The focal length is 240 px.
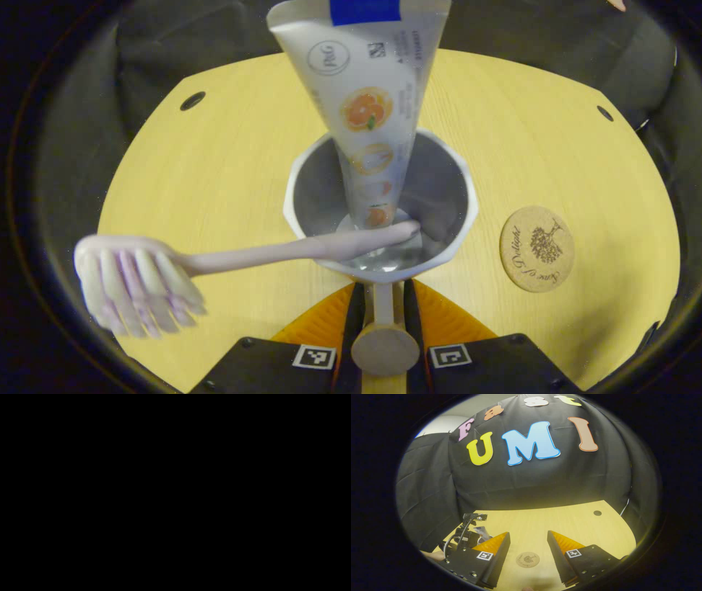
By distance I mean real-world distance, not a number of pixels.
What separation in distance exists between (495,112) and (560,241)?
0.214 m

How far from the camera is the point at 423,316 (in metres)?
0.095

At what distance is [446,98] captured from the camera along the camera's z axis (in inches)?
10.72

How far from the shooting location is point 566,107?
26.6cm

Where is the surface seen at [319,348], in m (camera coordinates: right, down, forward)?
(-0.015, 0.068, 0.072)

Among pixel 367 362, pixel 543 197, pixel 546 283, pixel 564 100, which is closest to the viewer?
pixel 367 362

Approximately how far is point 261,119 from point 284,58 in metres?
0.202

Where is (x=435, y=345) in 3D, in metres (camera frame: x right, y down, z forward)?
(0.032, 0.070, 0.072)

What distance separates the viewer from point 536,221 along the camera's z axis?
18.4 cm

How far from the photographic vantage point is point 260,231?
20.6 cm

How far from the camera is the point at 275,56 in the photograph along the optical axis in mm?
372

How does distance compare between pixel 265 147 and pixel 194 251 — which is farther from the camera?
pixel 265 147

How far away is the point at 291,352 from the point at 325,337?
2.1 centimetres

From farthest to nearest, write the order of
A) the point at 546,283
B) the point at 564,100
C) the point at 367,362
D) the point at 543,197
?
the point at 564,100, the point at 543,197, the point at 546,283, the point at 367,362

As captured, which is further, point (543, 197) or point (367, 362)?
point (543, 197)

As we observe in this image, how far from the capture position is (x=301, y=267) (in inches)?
7.53

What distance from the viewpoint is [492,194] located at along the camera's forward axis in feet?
0.664

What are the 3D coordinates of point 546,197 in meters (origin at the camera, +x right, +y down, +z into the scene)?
(0.221, 0.003, 0.194)

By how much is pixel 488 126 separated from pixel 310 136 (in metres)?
0.222

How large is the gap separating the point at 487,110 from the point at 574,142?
16.9 centimetres

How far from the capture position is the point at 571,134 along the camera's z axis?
0.764 ft

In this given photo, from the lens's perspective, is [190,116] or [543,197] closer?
[543,197]

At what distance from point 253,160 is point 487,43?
20.15 inches
